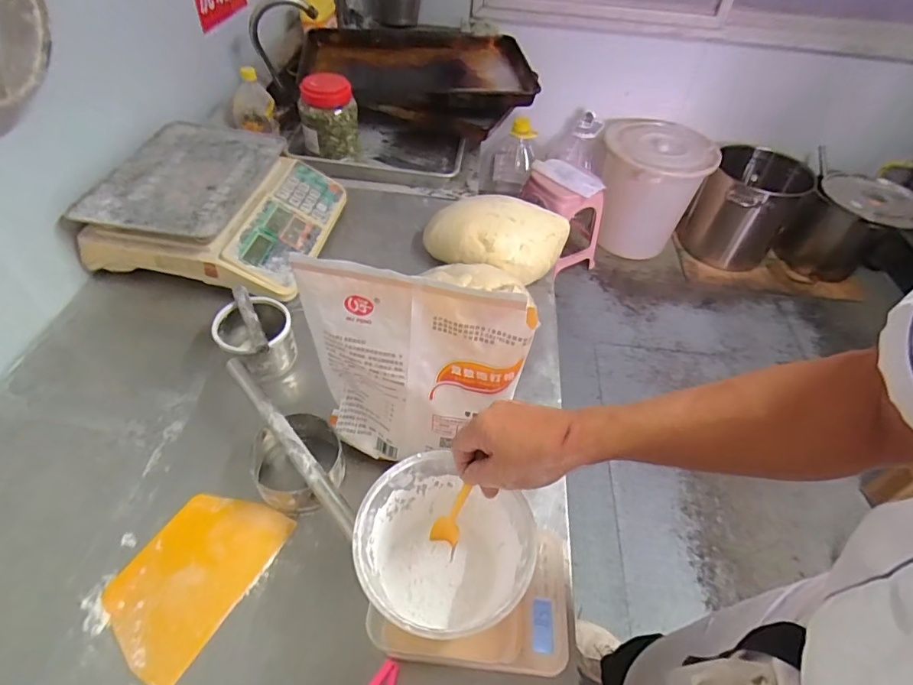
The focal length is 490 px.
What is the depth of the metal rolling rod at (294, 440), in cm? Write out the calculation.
Endpoints: (229, 358), (352, 530)
Physical span ≈ 25.7 cm
Apparent span = √((352 - 229)² + (530 - 358)²) = 211 px
Depth = focal length × physical span / apparent span = 490 × 25.7 / 211 = 59.7 cm
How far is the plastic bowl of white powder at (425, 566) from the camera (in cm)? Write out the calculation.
Endpoints: (443, 449), (443, 640)
Physical span ≈ 19.1 cm
Apparent span = 640 - 449 = 191 px
Depth = focal length × physical span / apparent span = 490 × 19.1 / 191 = 49.0 cm
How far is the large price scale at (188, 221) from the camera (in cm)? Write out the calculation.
Endpoints: (69, 206), (323, 246)
Physical span ≈ 47.2 cm
Apparent span = √((323 - 69)² + (246 - 206)²) = 257 px
Depth = focal length × physical span / apparent span = 490 × 47.2 / 257 = 90.0 cm
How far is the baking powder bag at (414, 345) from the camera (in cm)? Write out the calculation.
Endpoints: (303, 314), (538, 314)
Physical span ≈ 25.9 cm
Apparent span = 538 - 303 = 235 px
Depth = focal length × physical span / apparent span = 490 × 25.9 / 235 = 54.0 cm
